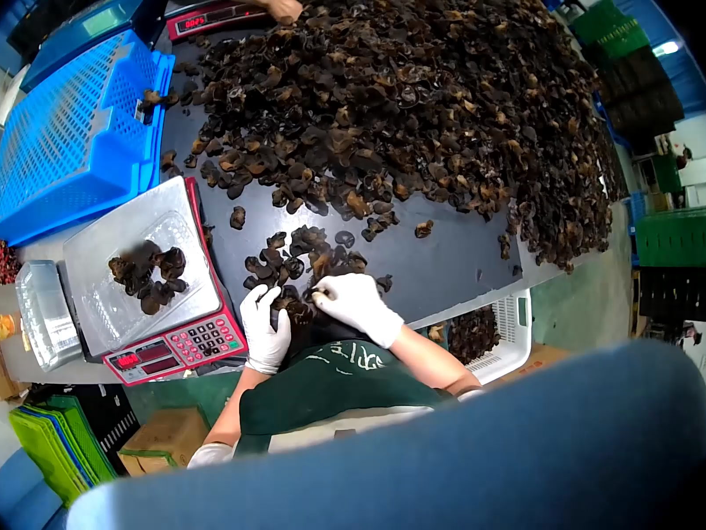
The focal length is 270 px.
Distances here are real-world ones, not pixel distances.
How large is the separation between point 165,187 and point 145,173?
15.0 centimetres

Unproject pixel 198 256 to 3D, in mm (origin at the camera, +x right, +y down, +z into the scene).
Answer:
(-223, -13, 346)

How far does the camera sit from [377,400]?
0.784 ft

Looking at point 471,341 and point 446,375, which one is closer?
point 446,375

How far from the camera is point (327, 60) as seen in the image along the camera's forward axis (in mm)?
356

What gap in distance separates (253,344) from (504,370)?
919 millimetres

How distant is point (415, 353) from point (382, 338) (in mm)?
56

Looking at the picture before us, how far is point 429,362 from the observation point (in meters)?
0.39

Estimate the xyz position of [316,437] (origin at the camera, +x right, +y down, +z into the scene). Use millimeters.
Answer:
(-34, 169, 227)

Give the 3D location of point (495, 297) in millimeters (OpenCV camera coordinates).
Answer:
(344, 77, 583)

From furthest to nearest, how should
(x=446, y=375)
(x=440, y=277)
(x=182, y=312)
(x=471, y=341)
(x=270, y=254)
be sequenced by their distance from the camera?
(x=471, y=341) > (x=440, y=277) > (x=270, y=254) > (x=446, y=375) > (x=182, y=312)

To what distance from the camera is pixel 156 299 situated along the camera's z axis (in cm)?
30.9

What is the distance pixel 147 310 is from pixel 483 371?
106.0 cm

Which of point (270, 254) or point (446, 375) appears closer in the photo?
point (446, 375)

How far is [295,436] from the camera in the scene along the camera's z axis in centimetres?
22.0

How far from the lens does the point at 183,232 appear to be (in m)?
0.34

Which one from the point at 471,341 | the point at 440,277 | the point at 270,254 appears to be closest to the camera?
the point at 270,254

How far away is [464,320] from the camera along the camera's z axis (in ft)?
3.28

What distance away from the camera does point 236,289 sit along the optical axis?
0.45m

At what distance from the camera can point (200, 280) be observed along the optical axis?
0.34 meters

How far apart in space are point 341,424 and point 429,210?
0.44 metres

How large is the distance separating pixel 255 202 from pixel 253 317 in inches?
8.46
